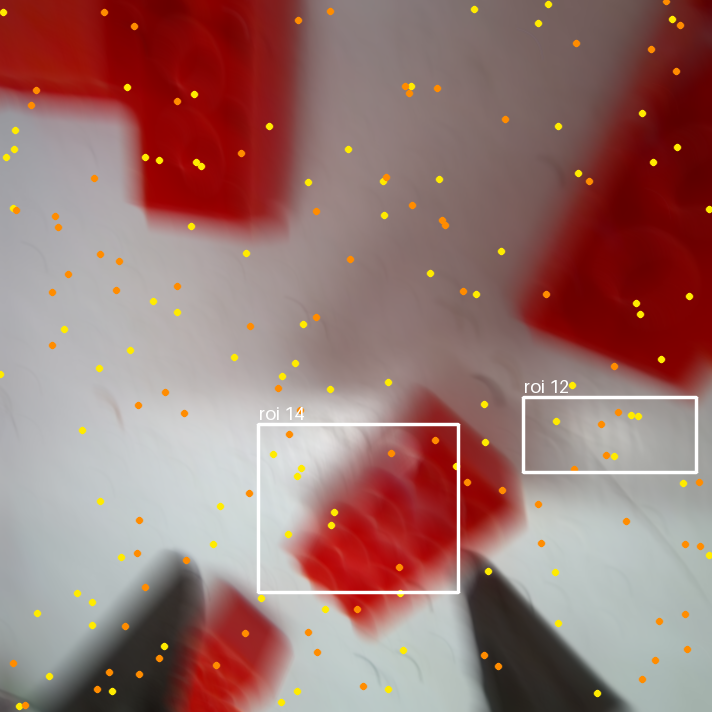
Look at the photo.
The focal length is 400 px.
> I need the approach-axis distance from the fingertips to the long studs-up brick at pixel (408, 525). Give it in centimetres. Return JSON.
{"estimate_cm": 1.8}
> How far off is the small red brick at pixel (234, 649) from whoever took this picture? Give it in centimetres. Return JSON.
{"estimate_cm": 15.8}
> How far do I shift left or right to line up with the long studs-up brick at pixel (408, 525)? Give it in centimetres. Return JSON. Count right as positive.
{"right_cm": 2.0}
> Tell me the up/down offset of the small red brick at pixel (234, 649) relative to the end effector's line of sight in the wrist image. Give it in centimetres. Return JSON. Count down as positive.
{"down_cm": 7.9}
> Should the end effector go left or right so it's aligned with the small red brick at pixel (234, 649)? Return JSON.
{"estimate": "left"}
